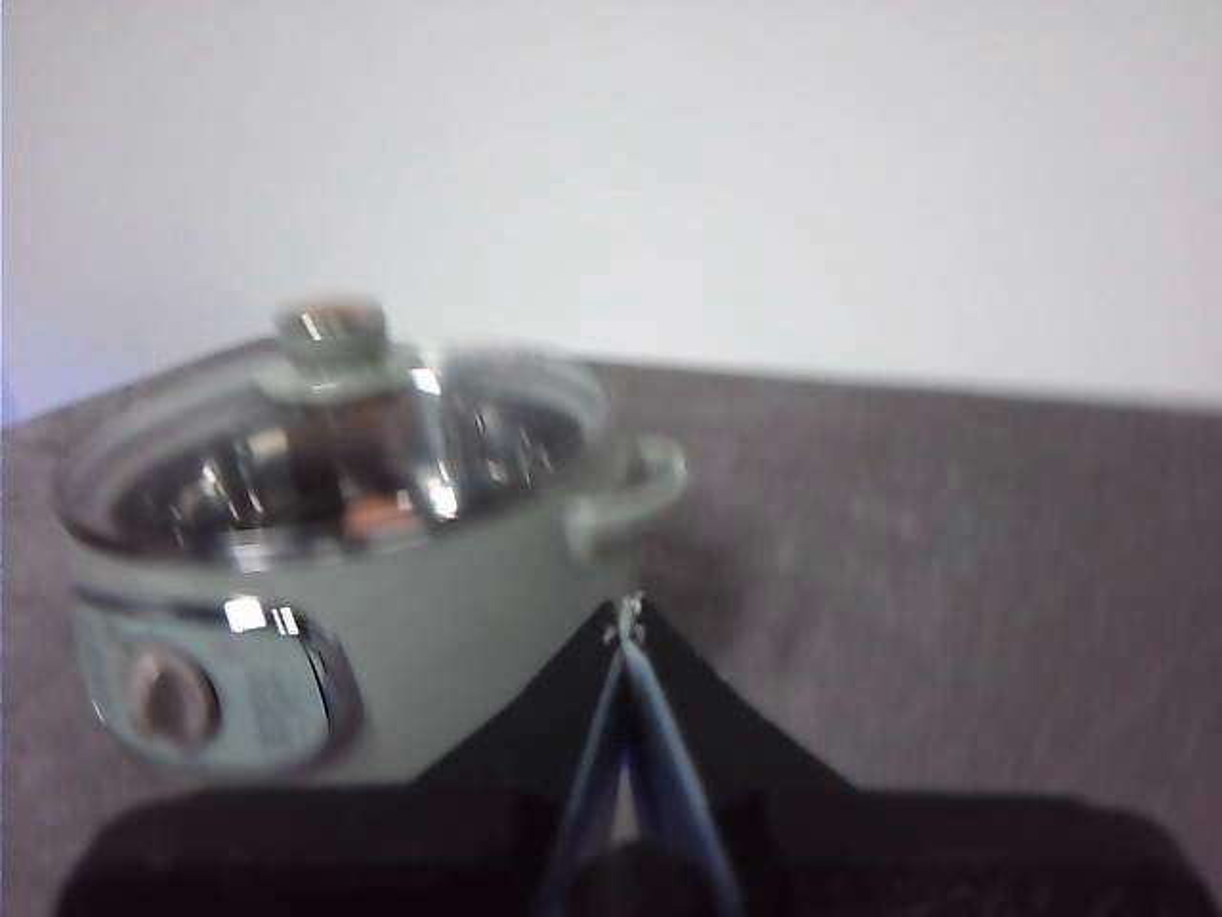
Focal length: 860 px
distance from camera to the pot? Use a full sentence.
The depth of the pot is 0.294m.

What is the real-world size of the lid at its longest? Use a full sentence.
Measured along its longest side, the lid is about 0.241m.

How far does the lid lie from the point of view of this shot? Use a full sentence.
The z-distance from the camera to the lid is 0.481m.

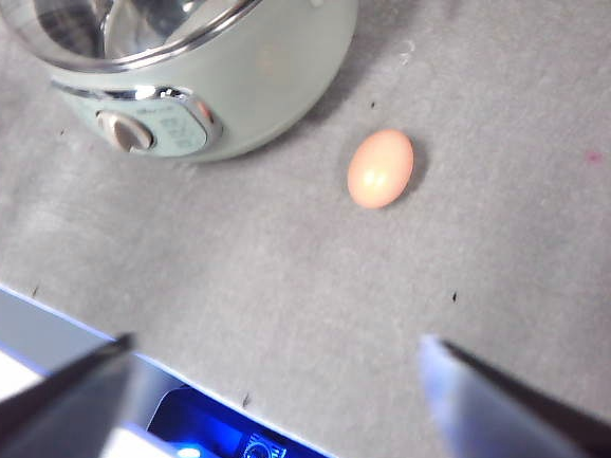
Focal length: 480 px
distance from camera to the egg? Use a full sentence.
The depth of the egg is 0.333m.

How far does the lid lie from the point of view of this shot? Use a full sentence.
The z-distance from the camera to the lid is 0.408m.

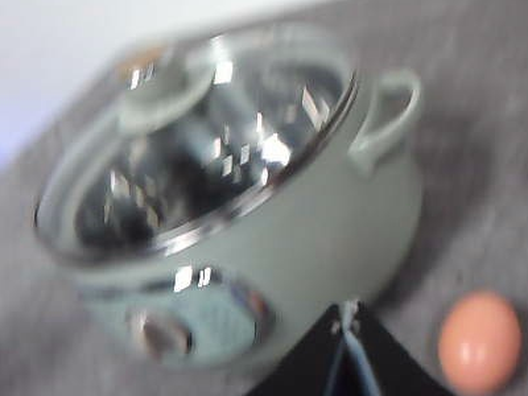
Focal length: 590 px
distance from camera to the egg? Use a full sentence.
The depth of the egg is 0.323m.

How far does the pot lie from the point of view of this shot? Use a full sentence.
The z-distance from the camera to the pot is 0.319m.

